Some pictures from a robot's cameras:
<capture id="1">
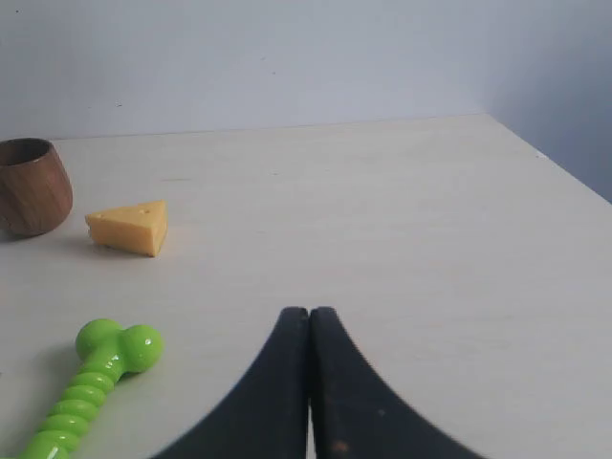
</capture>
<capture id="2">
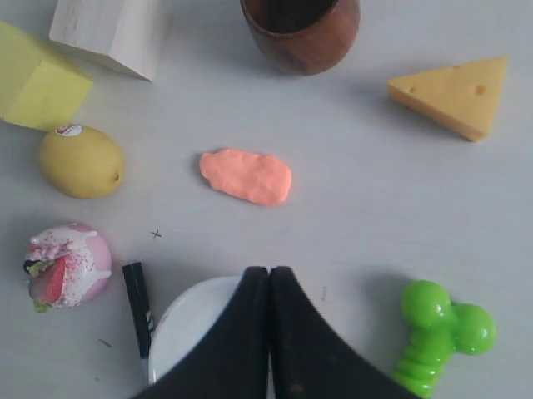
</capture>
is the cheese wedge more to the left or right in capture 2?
right
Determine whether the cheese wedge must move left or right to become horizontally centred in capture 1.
right
